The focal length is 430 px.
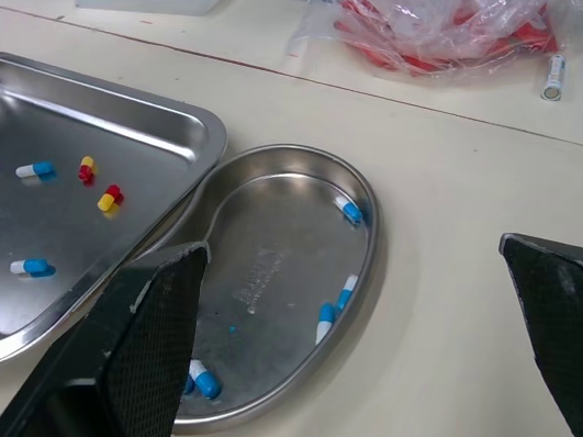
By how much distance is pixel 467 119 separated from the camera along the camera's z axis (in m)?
0.308

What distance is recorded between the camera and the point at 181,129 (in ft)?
1.033

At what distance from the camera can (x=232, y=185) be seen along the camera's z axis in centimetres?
27.2

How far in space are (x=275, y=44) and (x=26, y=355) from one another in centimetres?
32.6

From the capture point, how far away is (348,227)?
0.812ft

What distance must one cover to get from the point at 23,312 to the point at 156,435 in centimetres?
20.8

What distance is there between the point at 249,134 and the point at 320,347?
0.185m

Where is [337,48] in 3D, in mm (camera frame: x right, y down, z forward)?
(42, -156, 394)

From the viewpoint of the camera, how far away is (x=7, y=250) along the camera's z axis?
26.9cm

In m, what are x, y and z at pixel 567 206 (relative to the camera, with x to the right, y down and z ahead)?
(0.163, -0.007, 0.244)

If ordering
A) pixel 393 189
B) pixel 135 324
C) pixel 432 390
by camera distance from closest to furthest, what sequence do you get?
pixel 135 324
pixel 432 390
pixel 393 189

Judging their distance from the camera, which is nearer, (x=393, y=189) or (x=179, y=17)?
(x=393, y=189)

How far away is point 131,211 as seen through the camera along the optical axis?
0.282m

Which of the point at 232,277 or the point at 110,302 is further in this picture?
the point at 232,277

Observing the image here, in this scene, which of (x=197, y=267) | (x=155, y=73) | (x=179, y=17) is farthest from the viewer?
(x=179, y=17)

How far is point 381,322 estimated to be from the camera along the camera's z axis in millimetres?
207

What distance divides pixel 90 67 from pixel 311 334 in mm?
346

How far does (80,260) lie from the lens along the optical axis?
25.9 centimetres

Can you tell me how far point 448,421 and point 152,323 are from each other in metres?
0.151

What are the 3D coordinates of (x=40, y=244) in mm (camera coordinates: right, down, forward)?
(-154, 16, 271)

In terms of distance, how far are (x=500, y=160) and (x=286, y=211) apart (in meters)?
0.145

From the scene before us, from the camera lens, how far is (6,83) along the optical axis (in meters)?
0.400

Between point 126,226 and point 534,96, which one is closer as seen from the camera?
point 126,226
